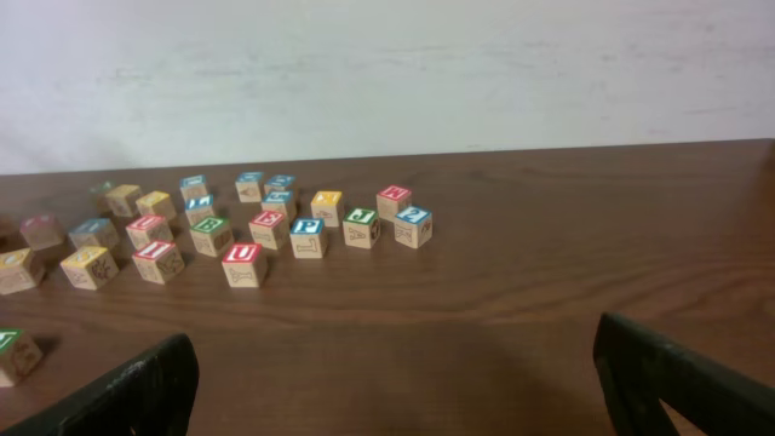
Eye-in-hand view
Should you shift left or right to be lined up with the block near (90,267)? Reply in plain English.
Aligning the TCP with the block near (90,267) requires a shift to the left.

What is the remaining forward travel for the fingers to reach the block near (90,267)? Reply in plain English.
In the pointing direction, the distance still to close between the jaws and the block near (90,267) is 24.7 cm.

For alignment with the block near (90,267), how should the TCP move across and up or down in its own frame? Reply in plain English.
The in-plane displacement from the gripper axis to the block near (90,267) amounts to 28.4 cm left and 12.9 cm down.

